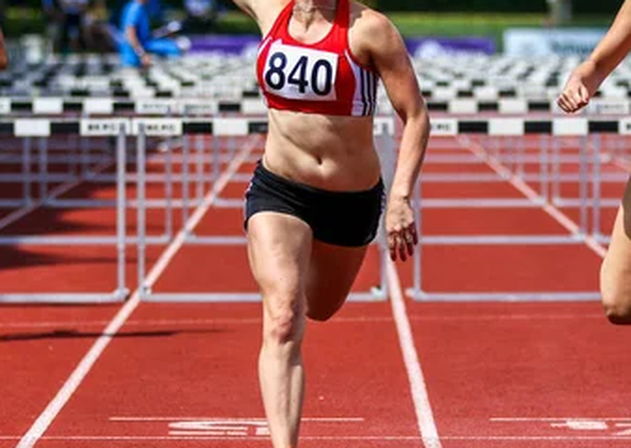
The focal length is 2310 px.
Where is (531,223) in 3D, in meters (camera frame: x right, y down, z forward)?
(1.74, -0.01, 18.59)

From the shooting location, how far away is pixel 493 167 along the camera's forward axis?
25821 mm

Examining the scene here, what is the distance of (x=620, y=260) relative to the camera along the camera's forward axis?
7.89 meters

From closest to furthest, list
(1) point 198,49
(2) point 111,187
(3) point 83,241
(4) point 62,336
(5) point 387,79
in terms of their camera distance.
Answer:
(5) point 387,79 → (4) point 62,336 → (3) point 83,241 → (2) point 111,187 → (1) point 198,49

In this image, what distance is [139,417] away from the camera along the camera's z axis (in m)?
9.12

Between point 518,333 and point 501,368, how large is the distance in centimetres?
133

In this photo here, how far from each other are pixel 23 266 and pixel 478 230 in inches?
174

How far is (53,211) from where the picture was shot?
763 inches

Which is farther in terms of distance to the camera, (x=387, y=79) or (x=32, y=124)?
(x=32, y=124)

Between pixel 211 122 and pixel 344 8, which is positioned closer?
pixel 344 8

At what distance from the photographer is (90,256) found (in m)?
15.7

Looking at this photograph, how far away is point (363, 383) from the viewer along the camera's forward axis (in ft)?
33.0

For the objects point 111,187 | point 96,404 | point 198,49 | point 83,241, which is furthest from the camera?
point 198,49

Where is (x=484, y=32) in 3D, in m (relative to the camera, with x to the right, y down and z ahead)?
(4.03, -4.57, 55.03)

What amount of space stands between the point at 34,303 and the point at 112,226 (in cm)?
498

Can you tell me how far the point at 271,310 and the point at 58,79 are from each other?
17.5 m

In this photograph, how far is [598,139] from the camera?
52.8 ft

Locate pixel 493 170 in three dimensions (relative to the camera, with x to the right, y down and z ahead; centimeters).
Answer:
(195, -58, 2525)

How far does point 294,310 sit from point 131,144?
20.3m

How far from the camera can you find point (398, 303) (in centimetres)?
1304

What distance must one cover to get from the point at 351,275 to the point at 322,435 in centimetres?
127

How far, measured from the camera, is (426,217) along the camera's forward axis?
1924 cm
